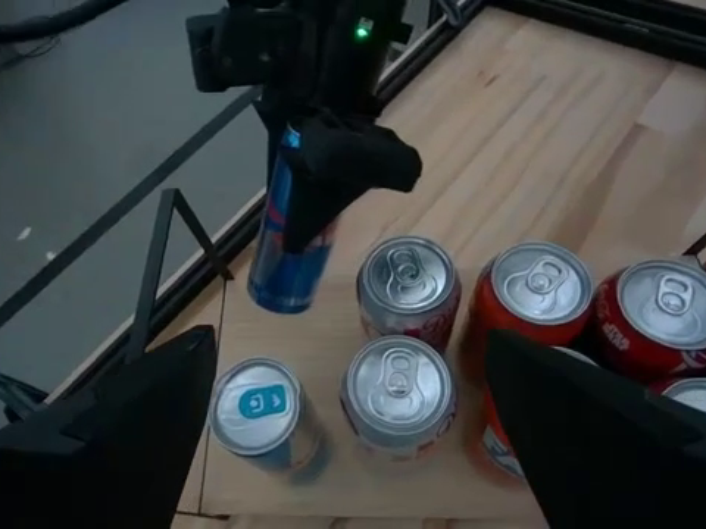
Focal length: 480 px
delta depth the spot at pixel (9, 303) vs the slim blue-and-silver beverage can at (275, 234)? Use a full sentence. Depth-wise, the spot at pixel (9, 303) exceeds the slim blue-and-silver beverage can at (275, 234) by 1162 millimeters.
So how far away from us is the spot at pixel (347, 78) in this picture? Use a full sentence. The picture puts the spot at pixel (347, 78) at a depth of 253 millimeters.
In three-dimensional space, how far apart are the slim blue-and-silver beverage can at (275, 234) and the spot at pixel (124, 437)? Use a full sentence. The real-world distance between the slim blue-and-silver beverage can at (275, 234) and the spot at pixel (124, 437) is approximately 245 millimeters.
